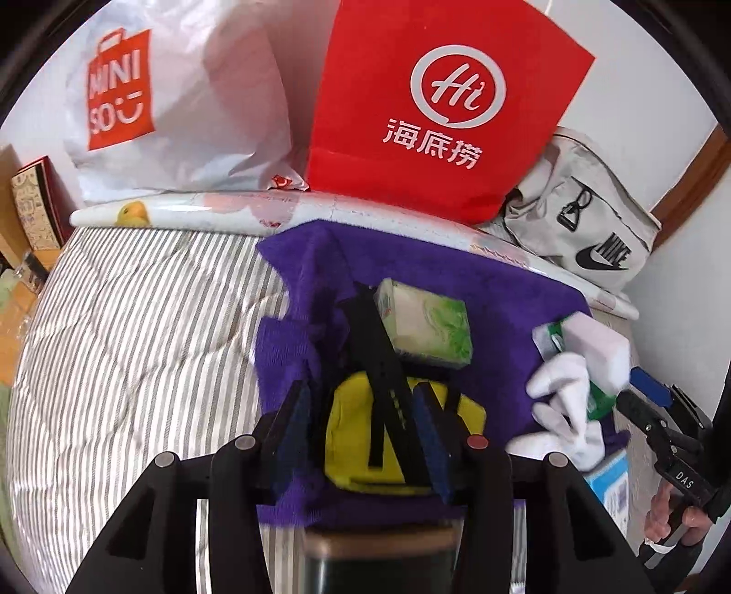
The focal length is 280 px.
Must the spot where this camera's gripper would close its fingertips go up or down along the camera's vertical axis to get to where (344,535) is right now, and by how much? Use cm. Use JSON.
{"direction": "down", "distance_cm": 6.5}

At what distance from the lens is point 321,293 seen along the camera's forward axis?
0.191m

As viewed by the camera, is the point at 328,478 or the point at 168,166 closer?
the point at 328,478

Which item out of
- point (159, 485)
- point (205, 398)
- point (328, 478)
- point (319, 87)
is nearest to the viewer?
point (159, 485)

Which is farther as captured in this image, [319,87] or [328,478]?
[319,87]

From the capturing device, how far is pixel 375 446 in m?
0.153

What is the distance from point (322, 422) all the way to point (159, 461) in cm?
9.7

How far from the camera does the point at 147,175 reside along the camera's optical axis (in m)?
0.164

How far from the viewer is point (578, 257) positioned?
0.293m

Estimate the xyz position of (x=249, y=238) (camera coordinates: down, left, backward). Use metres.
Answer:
(-0.071, 0.101, -0.233)

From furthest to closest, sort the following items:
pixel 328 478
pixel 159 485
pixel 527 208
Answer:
pixel 527 208 > pixel 328 478 > pixel 159 485

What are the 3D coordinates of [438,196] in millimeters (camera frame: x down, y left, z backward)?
(-131, -84, -277)

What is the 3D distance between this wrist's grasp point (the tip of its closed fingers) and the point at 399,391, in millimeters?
37

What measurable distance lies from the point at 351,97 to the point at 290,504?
29.2cm

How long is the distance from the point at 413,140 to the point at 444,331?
0.178 m

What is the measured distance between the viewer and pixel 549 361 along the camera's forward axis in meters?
0.212

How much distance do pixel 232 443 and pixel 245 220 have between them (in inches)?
7.42

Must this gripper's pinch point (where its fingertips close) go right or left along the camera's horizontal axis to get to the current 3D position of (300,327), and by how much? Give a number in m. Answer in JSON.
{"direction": "left", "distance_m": 0.034}

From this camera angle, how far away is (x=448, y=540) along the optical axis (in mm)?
104

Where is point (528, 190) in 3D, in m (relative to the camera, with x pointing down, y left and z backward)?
(-0.154, -0.204, -0.274)

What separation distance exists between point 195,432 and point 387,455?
126 millimetres

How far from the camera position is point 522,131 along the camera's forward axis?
19.4 centimetres

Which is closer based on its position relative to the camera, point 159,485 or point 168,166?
point 159,485

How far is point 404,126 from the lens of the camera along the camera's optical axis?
8.27 inches

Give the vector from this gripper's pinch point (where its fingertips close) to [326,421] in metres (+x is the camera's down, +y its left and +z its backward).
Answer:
(0.023, 0.019, -0.017)

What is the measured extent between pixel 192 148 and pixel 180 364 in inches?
6.56

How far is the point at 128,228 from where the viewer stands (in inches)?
7.91
